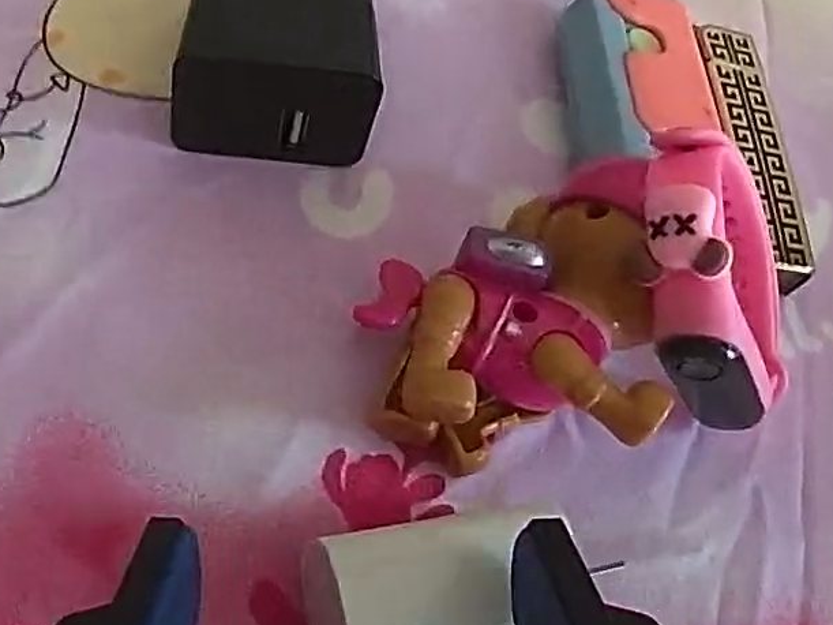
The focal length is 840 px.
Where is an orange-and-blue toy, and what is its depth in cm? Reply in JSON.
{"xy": [625, 59], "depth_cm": 19.6}
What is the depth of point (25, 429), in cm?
14.4
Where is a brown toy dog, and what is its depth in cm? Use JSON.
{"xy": [517, 329], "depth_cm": 14.9}
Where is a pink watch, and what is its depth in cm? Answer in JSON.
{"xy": [705, 288], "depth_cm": 14.0}
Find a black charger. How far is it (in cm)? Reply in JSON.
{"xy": [277, 59], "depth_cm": 15.9}
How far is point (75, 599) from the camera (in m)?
0.134
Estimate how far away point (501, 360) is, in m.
0.149
